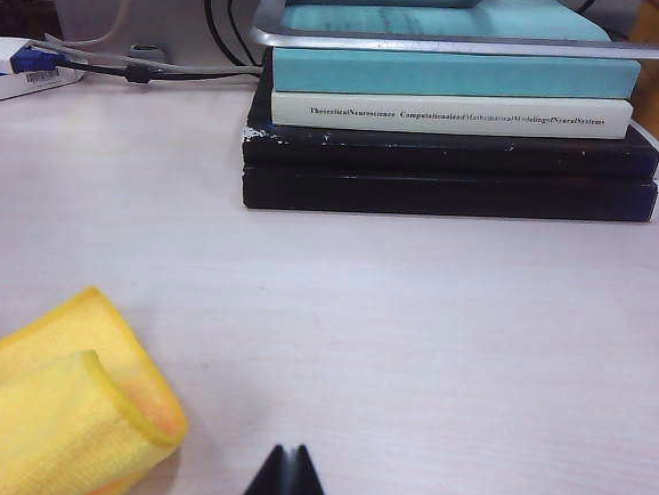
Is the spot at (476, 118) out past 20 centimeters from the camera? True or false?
True

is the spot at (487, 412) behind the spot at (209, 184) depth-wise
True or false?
False

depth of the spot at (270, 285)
~30.5 centimeters

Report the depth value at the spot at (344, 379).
~25.1 centimeters

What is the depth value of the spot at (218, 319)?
~28.1 centimeters

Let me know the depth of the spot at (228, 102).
~52.4 centimeters

